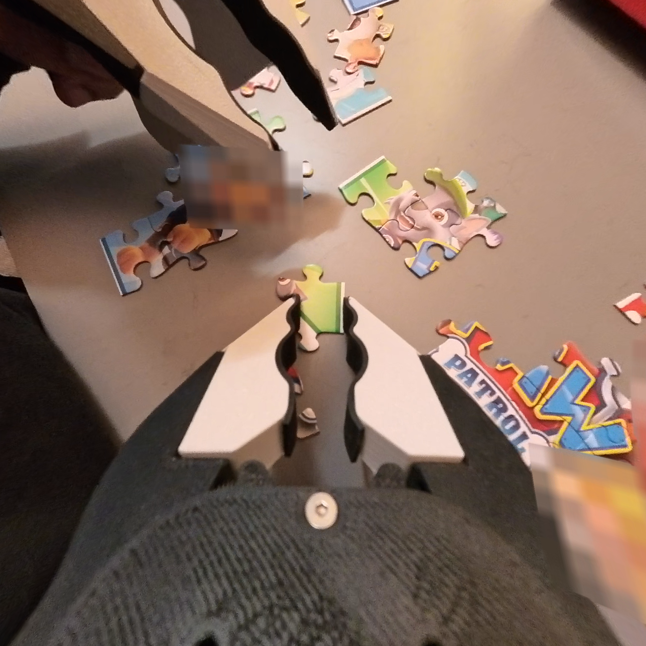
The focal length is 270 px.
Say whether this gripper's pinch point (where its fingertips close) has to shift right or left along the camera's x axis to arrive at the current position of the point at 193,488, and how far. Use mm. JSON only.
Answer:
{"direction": "left", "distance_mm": 27}

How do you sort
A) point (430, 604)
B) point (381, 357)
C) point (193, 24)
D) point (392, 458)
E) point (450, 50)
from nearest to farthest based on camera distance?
1. point (430, 604)
2. point (392, 458)
3. point (381, 357)
4. point (193, 24)
5. point (450, 50)

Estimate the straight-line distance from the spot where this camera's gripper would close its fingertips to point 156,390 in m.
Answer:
0.108

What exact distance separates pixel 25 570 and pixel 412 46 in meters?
0.339

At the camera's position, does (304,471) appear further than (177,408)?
Yes

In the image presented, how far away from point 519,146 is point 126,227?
25.5 centimetres

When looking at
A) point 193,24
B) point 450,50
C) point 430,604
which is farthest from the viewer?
point 450,50

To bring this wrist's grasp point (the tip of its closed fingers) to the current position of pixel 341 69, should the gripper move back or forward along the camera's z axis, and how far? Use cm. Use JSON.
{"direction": "forward", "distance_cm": 3.8}

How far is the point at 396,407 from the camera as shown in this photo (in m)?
0.074

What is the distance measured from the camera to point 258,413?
0.072 metres

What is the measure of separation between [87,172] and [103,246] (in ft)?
0.193

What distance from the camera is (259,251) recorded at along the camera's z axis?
0.167 metres

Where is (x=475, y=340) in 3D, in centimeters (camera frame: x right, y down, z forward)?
(8.4, 1.0, 14.9)

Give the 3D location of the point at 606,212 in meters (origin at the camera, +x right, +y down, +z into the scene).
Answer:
(0.166, -0.065, 0.159)

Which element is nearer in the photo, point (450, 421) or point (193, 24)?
point (450, 421)

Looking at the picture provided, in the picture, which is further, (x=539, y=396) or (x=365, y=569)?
(x=539, y=396)

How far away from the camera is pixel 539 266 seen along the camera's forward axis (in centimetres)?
15.5

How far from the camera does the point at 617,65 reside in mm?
178

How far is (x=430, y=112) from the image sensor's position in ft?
0.590

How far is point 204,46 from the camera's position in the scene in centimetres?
13.5

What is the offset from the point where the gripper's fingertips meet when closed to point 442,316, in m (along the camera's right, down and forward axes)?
(0.068, 0.011, 0.001)

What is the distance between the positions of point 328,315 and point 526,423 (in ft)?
0.384

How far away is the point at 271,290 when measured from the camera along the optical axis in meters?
0.162

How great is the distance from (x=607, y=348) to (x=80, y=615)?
215 mm

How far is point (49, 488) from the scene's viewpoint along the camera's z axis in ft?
0.361

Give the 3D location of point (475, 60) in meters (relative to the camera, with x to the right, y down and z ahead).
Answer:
(0.104, -0.179, 0.185)

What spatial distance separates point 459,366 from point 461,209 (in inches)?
3.70
